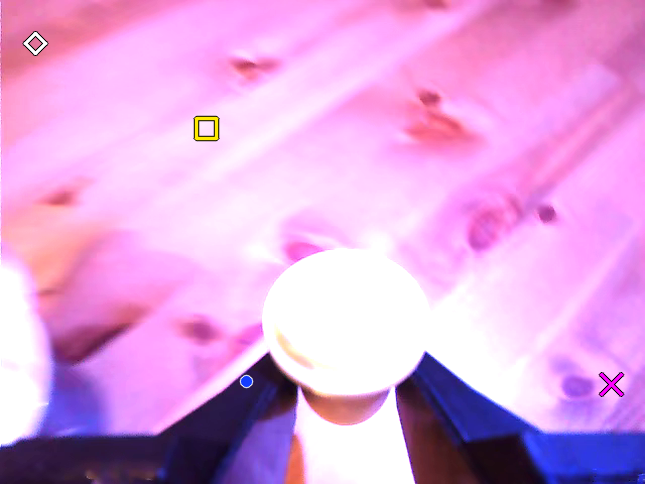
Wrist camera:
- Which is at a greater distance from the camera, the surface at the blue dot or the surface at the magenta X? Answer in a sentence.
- It would be the surface at the magenta X.
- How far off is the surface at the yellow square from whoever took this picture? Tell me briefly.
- Looks like 11.2 inches.
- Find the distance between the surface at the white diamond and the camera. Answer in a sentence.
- The depth is 12.0 inches.
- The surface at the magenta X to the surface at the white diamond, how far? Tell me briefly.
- 15.7 inches or so.
